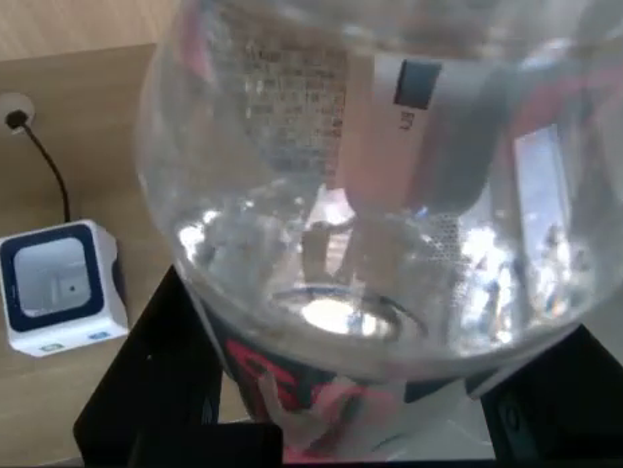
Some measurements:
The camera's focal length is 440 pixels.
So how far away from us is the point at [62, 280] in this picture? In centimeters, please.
43.5 cm.

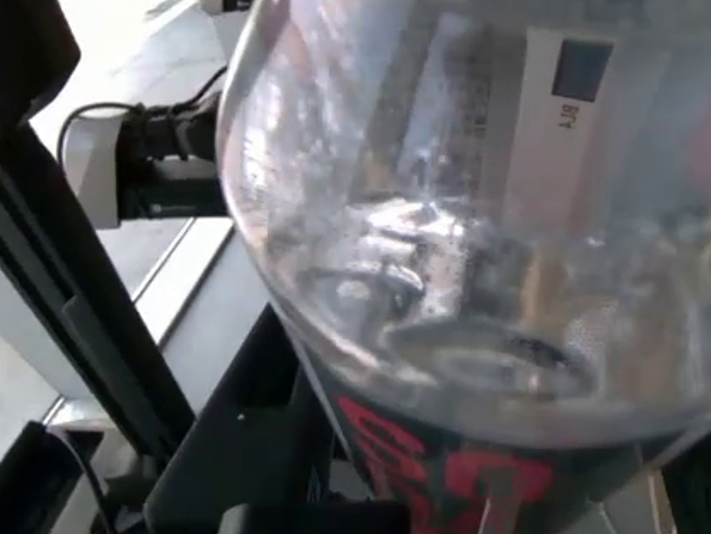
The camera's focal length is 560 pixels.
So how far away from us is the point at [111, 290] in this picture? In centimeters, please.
34.5 cm.

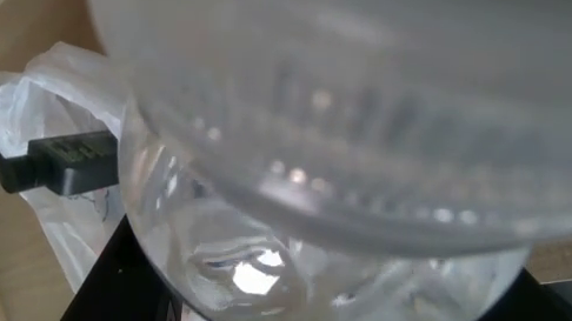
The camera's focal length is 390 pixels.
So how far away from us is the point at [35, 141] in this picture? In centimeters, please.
33.6 cm.

